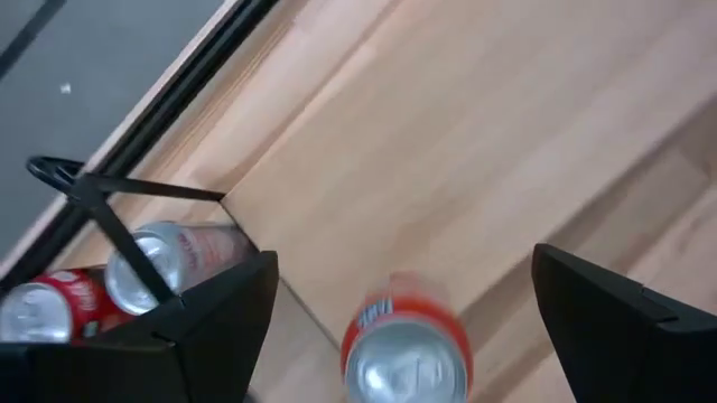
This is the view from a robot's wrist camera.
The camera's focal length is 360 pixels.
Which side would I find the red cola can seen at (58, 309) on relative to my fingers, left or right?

left

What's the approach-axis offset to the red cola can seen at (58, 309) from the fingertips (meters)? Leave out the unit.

0.10

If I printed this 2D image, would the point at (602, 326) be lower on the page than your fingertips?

yes

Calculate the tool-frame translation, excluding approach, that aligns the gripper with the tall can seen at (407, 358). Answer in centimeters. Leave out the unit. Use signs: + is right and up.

1, -7

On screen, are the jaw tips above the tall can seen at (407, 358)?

yes

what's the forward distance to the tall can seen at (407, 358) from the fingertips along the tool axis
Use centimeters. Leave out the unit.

3

